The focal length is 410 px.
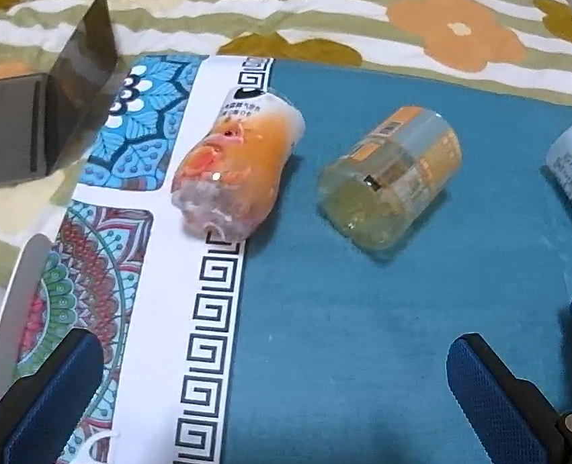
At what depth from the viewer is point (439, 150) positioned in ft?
0.75

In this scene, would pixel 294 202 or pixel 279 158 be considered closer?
pixel 279 158

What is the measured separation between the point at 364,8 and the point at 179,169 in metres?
0.65

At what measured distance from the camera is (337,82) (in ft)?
1.09

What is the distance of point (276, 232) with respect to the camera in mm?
259

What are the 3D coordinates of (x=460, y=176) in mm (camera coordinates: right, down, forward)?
(130, -41, 287)

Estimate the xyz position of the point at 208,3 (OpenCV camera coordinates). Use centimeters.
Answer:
(-15.1, -45.0, 71.5)

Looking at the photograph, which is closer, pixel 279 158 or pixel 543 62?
pixel 279 158

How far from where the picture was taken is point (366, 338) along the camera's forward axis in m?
0.23

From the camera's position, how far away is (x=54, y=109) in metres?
0.59

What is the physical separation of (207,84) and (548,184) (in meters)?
0.29

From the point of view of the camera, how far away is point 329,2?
0.70 meters

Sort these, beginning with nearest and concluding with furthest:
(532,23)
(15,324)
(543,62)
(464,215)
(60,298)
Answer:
1. (15,324)
2. (60,298)
3. (464,215)
4. (543,62)
5. (532,23)

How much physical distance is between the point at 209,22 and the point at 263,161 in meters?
0.59

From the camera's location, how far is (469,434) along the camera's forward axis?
19.9 centimetres

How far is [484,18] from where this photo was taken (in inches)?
28.12

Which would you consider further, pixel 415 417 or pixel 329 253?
pixel 329 253

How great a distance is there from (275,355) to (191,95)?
8.45 inches

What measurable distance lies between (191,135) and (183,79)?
0.222 ft

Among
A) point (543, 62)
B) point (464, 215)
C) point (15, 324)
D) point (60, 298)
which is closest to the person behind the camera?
point (15, 324)

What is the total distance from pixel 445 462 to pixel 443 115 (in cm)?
26.2

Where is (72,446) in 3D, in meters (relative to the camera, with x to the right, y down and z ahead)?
(-0.118, 0.121, 0.186)

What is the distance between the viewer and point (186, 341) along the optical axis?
223 millimetres
